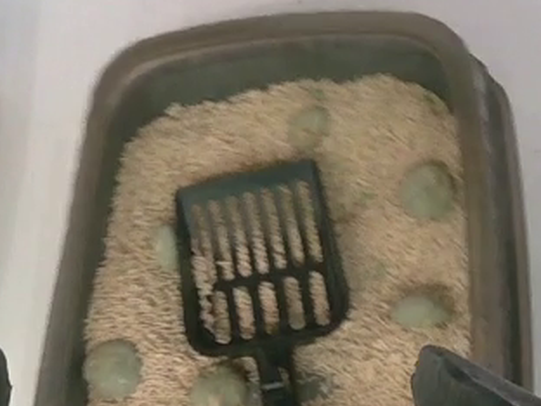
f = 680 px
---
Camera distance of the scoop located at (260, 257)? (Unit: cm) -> roughly 43.6cm
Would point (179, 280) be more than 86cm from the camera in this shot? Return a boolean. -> false
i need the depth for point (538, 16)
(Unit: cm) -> roughly 49.4cm
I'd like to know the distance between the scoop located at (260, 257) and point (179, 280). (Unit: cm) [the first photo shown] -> roughly 5.4cm
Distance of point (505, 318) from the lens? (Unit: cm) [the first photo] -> roughly 32.8cm
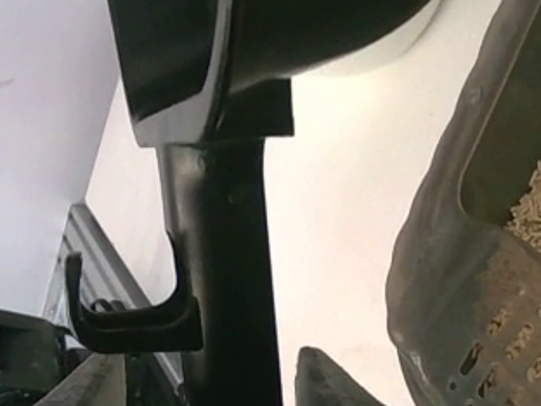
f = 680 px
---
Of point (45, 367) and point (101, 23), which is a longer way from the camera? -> point (101, 23)
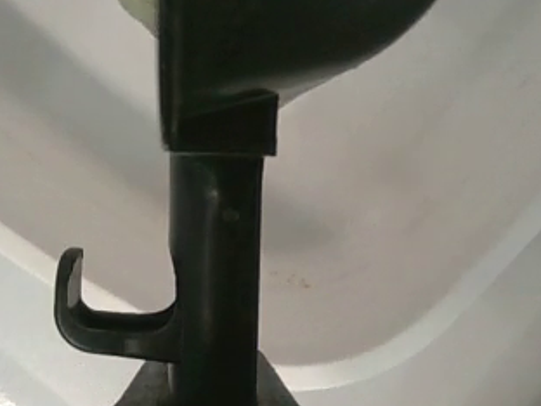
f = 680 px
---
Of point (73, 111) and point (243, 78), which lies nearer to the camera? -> point (243, 78)
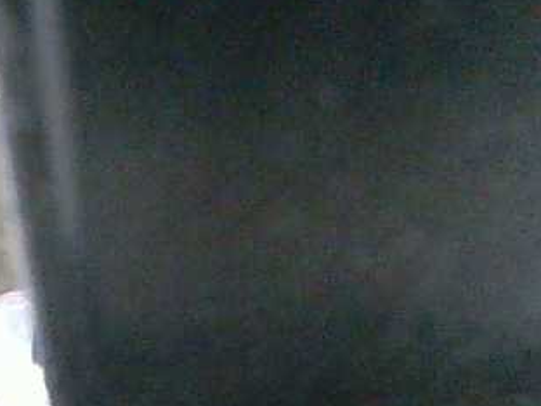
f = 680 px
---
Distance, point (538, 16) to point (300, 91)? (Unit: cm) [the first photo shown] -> roughly 17.4cm
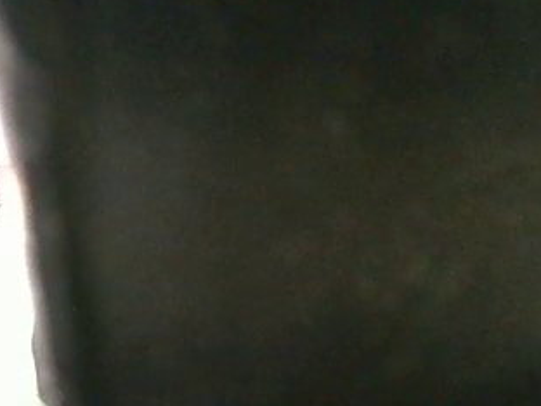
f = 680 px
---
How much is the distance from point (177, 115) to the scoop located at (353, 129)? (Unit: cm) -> roughly 1.1cm
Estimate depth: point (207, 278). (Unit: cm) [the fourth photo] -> roughly 4.8cm
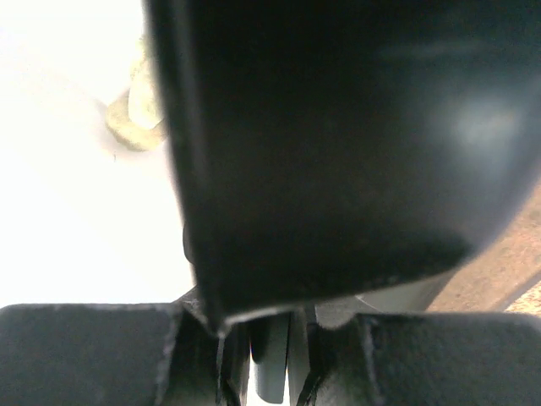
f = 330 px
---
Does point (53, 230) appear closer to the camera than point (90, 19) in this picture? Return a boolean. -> false
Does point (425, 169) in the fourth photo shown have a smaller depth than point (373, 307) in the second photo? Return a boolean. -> true
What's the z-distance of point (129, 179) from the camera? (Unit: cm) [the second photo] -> roughly 68.2cm
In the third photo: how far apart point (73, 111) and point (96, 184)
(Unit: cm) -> roughly 3.0cm
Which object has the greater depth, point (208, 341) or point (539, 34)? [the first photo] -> point (539, 34)
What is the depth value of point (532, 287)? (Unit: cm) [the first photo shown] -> roughly 41.0cm
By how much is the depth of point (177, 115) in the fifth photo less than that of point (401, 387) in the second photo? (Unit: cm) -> 29.8cm
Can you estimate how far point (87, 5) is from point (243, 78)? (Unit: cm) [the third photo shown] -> roughly 20.7cm
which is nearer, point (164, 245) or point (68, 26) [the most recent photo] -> point (68, 26)
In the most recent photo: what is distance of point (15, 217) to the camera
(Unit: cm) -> roughly 18.2cm
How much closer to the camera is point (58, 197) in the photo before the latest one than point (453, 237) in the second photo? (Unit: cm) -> 19.0cm
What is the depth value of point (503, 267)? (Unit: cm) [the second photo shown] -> roughly 22.3cm
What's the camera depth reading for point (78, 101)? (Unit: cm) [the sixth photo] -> roughly 17.3cm
